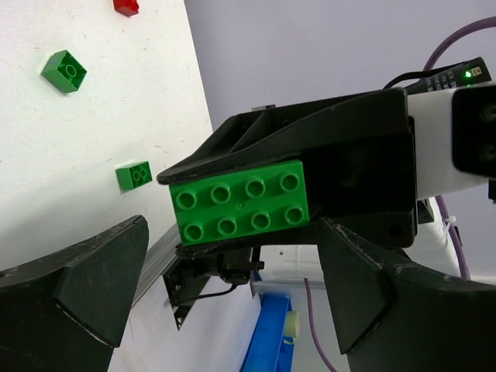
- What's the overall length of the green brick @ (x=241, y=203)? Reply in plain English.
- The object referred to as the green brick @ (x=241, y=203) is roughly 6.1 centimetres long.
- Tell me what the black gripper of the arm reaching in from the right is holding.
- It is holding a green brick with two rows of round studs.
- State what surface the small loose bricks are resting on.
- The small loose bricks are resting on a white tabletop.
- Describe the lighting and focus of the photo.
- The scene is brightly and evenly lit, and most of it is reasonably sharp.
